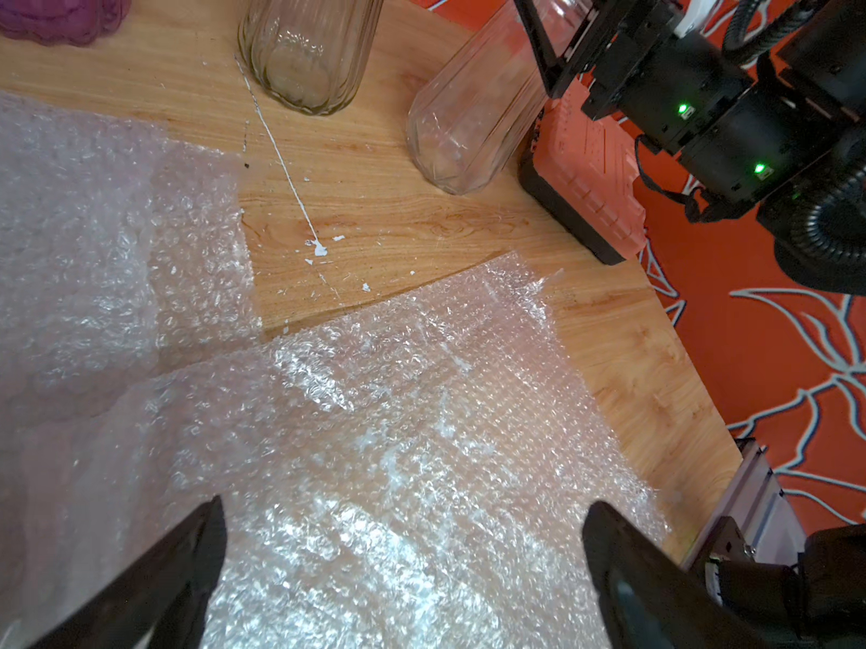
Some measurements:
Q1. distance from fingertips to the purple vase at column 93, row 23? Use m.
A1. Approximately 0.316 m.

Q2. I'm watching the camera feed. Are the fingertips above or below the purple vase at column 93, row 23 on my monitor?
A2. Below.

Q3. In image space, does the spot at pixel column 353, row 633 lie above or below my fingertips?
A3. Below.

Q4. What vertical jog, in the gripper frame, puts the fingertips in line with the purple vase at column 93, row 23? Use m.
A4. Up by 0.136 m.

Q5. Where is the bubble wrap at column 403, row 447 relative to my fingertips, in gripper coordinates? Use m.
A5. Left by 0.002 m, down by 0.096 m, forward by 0.117 m.

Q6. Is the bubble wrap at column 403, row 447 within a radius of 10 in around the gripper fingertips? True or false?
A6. true

